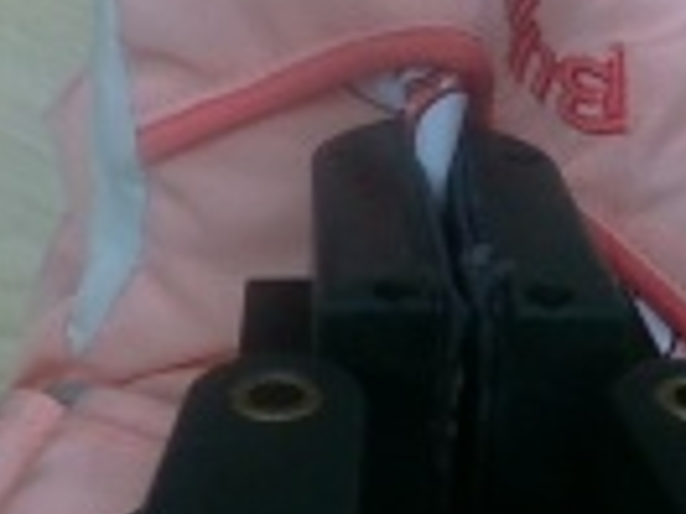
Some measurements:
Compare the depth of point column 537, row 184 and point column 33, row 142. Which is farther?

Comparing point column 537, row 184 with point column 33, row 142, the object at greater depth is point column 33, row 142.

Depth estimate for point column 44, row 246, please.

Point column 44, row 246 lies at roughly 0.219 m from the camera.

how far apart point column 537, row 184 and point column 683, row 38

The segment joining point column 537, row 184 and point column 683, row 38 has a length of 0.042 m.

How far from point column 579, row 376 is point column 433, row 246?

distance from point column 433, row 246 to point column 579, row 376 is roughly 0.015 m

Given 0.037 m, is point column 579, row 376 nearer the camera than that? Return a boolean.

false

